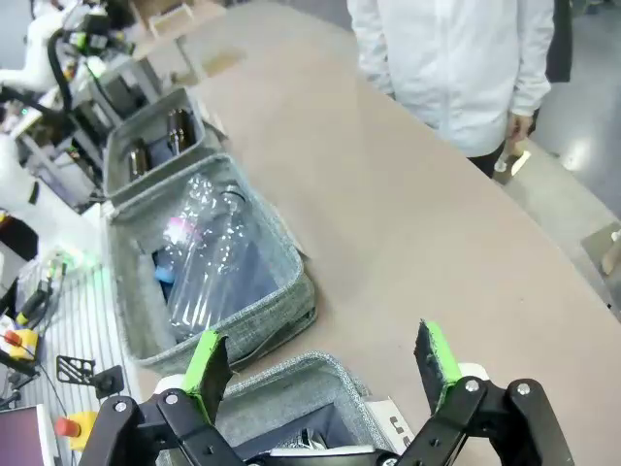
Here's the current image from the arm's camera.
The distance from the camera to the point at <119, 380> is 42cm.
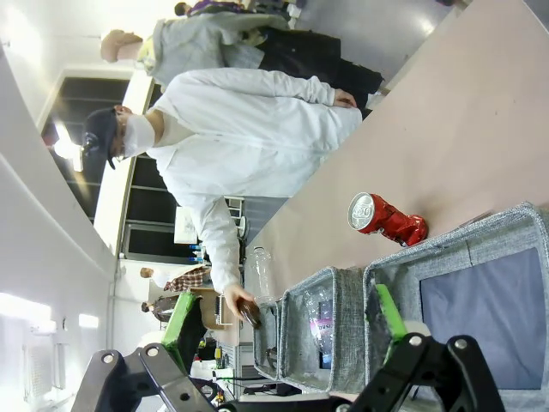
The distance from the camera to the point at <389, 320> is 11cm.
